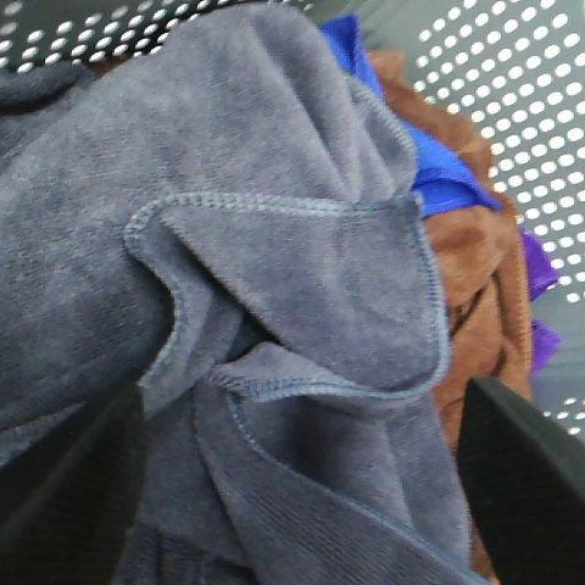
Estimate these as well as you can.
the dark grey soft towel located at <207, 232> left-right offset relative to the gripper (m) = 0.025 to the left
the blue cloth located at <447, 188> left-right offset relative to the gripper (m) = 0.063 to the right
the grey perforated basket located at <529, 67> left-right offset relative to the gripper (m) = 0.111 to the right
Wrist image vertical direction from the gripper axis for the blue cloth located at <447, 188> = up
